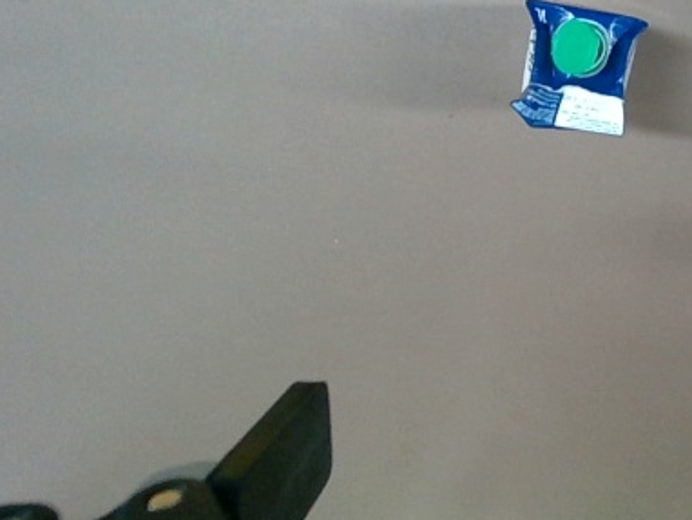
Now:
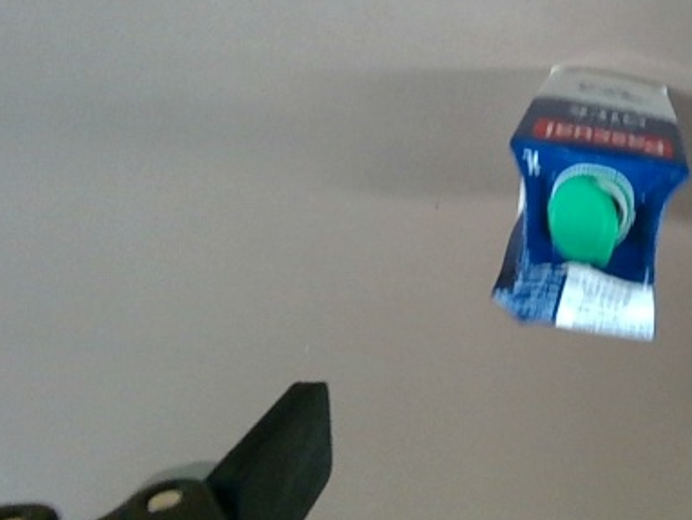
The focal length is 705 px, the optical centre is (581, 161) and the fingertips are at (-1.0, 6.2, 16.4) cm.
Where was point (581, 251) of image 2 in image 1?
[574, 69]
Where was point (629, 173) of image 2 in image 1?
[607, 24]
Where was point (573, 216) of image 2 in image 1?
[569, 45]
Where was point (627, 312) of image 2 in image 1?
[604, 117]
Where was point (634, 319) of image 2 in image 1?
[610, 122]
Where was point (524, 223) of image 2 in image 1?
[534, 58]
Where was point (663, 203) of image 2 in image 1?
[630, 46]
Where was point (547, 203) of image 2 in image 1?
[551, 41]
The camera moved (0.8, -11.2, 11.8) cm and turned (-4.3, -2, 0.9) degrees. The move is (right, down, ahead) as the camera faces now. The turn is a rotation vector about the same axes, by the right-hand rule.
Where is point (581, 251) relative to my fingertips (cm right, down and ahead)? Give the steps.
In image 1: (574, 69)
Lens distortion: small
Without the rotation = (574, 69) rotated by (4.3, 2, -0.9) degrees = (597, 14)
Shift in y = 14 - 251 = -237 px
Pixels from centre = 14 - 161 = -147 px
Depth = (focal length · move down - pixels from centre · move ahead) / shift = (705 · (-11.2) - (-147) · 11.8) / (-237) = (-7896 - (-1734.6)) / (-237) = -6161.4 / (-237) = 26.0 cm
Right of the camera = (x - centre x) · depth / focal length = (581 - 581) · 26.0 / 705 = 0.0 cm
Down from the camera = (y - centre y) · depth / focal length = (251 - 161) · 26.0 / 705 = 3.3 cm
Offset = (right, down, depth) - fingertips = (0.0, 3.3, 26.0) - (-1.0, 6.2, 16.4) = (1.0, -2.9, 9.6) cm
Between the fingers? no
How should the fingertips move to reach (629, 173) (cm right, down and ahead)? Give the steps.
In image 1: (607, 24)
Lens distortion: small
Without the rotation = (607, 24) rotated by (4.3, 2, -0.9) degrees = (630, -33)
Shift in y = -33 - 173 = -206 px
Pixels from centre = -33 - 161 = -194 px
Depth = (focal length · move down - pixels from centre · move ahead) / shift = (705 · (-11.2) - (-194) · 11.8) / (-206) = (-7896 - (-2289.2)) / (-206) = -5606.8 / (-206) = 27.2 cm
Right of the camera = (x - centre x) · depth / focal length = (629 - 581) · 27.2 / 705 = 1.9 cm
Down from the camera = (y - centre y) · depth / focal length = (173 - 161) · 27.2 / 705 = 0.5 cm
Offset = (right, down, depth) - fingertips = (1.9, 0.5, 27.2) - (-1.0, 6.2, 16.4) = (2.9, -5.7, 10.8) cm
Between the fingers? no
